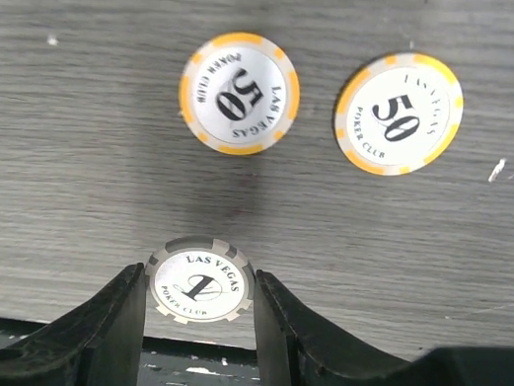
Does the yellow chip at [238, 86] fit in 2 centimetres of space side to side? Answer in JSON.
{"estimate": false}
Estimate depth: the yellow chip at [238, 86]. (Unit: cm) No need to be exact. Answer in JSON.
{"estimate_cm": 14}
